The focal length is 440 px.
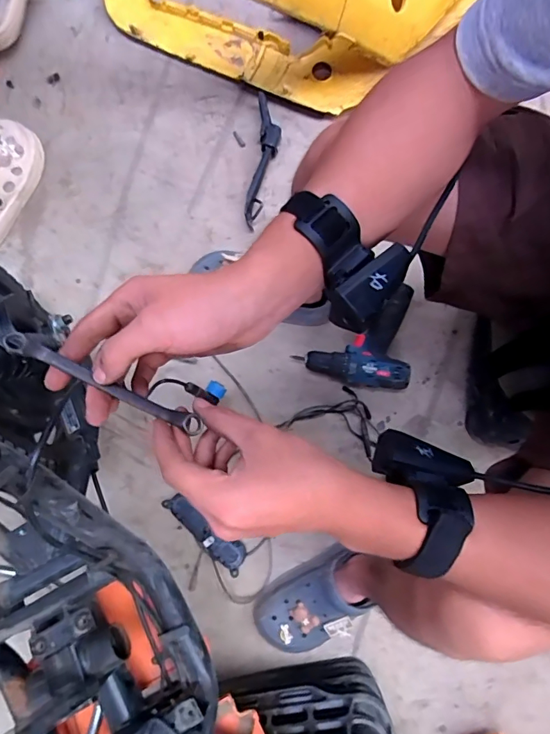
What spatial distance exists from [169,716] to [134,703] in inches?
2.72

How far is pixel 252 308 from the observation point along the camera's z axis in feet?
0.944

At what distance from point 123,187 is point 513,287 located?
2.444ft

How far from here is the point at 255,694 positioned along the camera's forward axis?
0.646 m

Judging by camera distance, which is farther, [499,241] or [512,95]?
[499,241]

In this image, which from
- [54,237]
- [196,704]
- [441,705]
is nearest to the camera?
[196,704]

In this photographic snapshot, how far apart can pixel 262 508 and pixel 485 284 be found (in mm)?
346

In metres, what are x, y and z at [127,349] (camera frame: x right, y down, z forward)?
(-0.090, -0.010, 0.271)

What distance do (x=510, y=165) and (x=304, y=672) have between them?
75.0 centimetres

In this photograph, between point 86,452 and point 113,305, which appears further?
point 86,452

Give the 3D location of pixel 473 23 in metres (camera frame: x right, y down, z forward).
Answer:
(0.126, -0.219, 0.283)

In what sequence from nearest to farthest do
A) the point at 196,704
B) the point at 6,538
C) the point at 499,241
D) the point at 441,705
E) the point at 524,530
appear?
the point at 524,530 → the point at 499,241 → the point at 196,704 → the point at 6,538 → the point at 441,705

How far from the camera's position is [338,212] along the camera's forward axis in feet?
0.973

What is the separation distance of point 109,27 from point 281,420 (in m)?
0.907

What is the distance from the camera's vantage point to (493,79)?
0.288m

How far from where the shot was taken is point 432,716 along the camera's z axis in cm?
70.3

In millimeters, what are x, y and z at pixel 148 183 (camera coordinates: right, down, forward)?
(-252, -366, 886)

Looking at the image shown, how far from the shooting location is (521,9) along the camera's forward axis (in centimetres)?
25.8

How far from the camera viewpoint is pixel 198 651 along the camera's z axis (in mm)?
490

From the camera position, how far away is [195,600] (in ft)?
2.442

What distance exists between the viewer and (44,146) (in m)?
0.900

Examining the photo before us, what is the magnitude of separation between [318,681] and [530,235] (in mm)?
659

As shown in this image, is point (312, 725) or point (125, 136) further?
point (125, 136)
